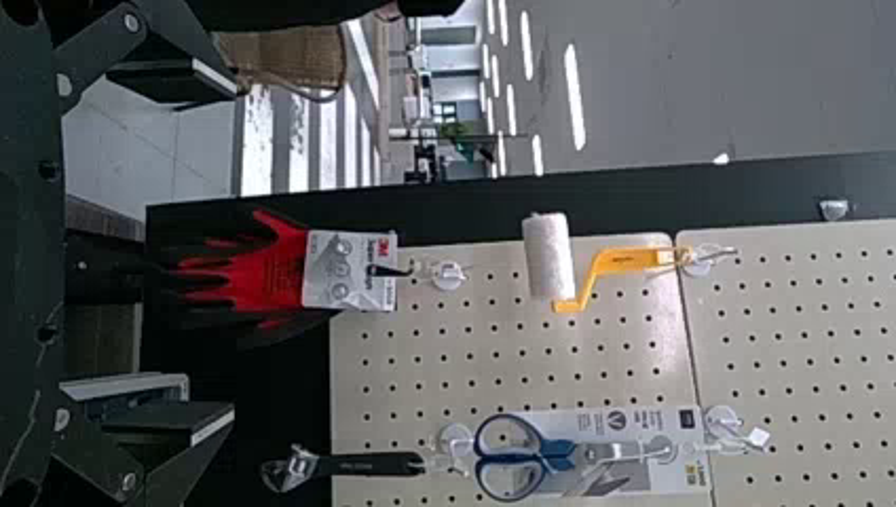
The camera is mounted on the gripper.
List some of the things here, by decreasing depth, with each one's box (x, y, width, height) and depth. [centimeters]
- wicker chair: [216, 25, 133, 79]; 195.9 cm
- clear plastic hook: [410, 258, 61, 34]; 52.2 cm
- clear plastic hook: [685, 243, 55, 34]; 51.9 cm
- beige pegboard: [332, 234, 363, 273]; 50.8 cm
- beige pegboard: [678, 222, 218, 285]; 50.4 cm
- clear plastic hook: [704, 406, 67, 48]; 48.2 cm
- clear plastic hook: [421, 422, 52, 55]; 47.4 cm
- red and black glove: [169, 209, 167, 135]; 45.0 cm
- paint roller: [522, 213, 171, 100]; 41.9 cm
- black-handled tool: [260, 446, 165, 46]; 41.5 cm
- blue-handled scissors: [473, 414, 104, 89]; 41.0 cm

